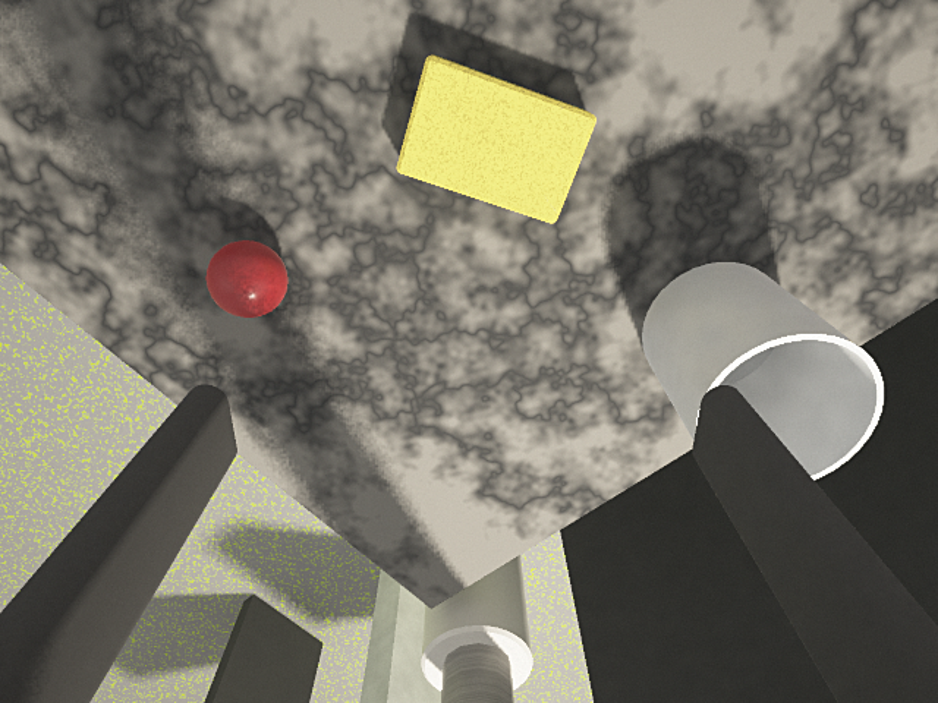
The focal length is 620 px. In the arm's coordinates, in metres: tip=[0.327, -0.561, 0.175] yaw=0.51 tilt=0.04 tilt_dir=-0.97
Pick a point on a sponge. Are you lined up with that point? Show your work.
Sponge: pixel (493, 139)
Going straight down, the gripper lands at: (464, 158)
Offset right in the image ≈ 0.015 m
Offset up in the image ≈ 0.009 m
Image right, in the arm's axes = (cos(yaw), sin(yaw)) = (cos(0.51), sin(0.51)) = (0.873, 0.488)
Image up, in the arm's axes = (-sin(yaw), cos(yaw)) = (-0.488, 0.873)
Move = offset right · image right + offset up · image up = 0.015 · (0.873, 0.488) + 0.009 · (-0.488, 0.873) = (0.009, 0.015) m
Goal = tip + move = (0.327, -0.561) + (0.009, 0.015) = (0.336, -0.546) m
Distance to move = √(0.009² + 0.015²) = 0.017 m
Lined up (within 0.02 m)? 0.017 < 0.02, so yes
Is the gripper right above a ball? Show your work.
Ball: pixel (246, 279)
Going straight down, the gripper lands at: (464, 158)
Offset right in the image ≈ -0.113 m
Offset up in the image ≈ -0.059 m
Image right, in the arm's axes = (cos(yaw), sin(yaw)) = (cos(0.51), sin(0.51)) = (0.873, 0.488)
Image up, in the arm's axes = (-sin(yaw), cos(yaw)) = (-0.488, 0.873)
Move = offset right · image right + offset up · image up = -0.113 · (0.873, 0.488) + (-0.059) · (-0.488, 0.873) = (-0.070, -0.107) m
Goal = tip + move = (0.327, -0.561) + (-0.070, -0.107) = (0.257, -0.668) m
Distance to move = √((-0.070)² + (-0.107)²) = 0.128 m
Lined up (within 0.02 m)? 0.128 ≥ 0.02, so no
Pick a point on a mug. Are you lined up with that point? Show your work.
Mug: pixel (777, 381)
Going straight down, the gripper lands at: (464, 158)
Offset right in the image ≈ 0.189 m
Offset up in the image ≈ -0.130 m
Image right, in the arm's axes = (cos(yaw), sin(yaw)) = (cos(0.51), sin(0.51)) = (0.873, 0.488)
Image up, in the arm's axes = (-sin(yaw), cos(yaw)) = (-0.488, 0.873)
Move = offset right · image right + offset up · image up = 0.189 · (0.873, 0.488) + (-0.130) · (-0.488, 0.873) = (0.228, -0.021) m
Goal = tip + move = (0.327, -0.561) + (0.228, -0.021) = (0.555, -0.582) m
Distance to move = √(0.228² + (-0.021)²) = 0.229 m
Lined up (within 0.02 m)? 0.229 ≥ 0.02, so no
